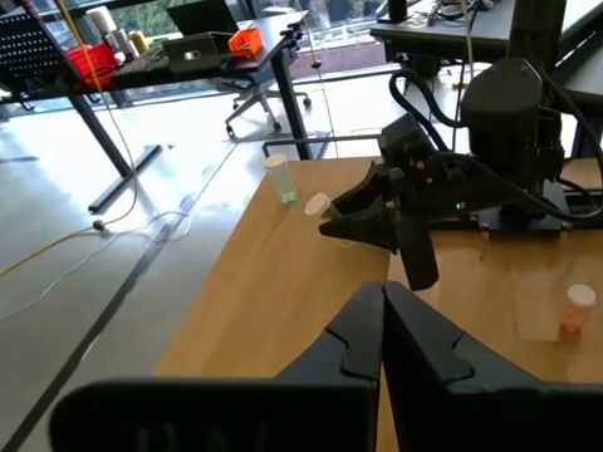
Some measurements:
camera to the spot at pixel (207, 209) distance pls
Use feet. 8.6 feet
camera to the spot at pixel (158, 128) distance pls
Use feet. 12.6 feet
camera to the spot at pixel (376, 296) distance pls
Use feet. 0.3 feet
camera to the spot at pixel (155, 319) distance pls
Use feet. 6.4 feet
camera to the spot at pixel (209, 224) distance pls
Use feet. 8.1 feet
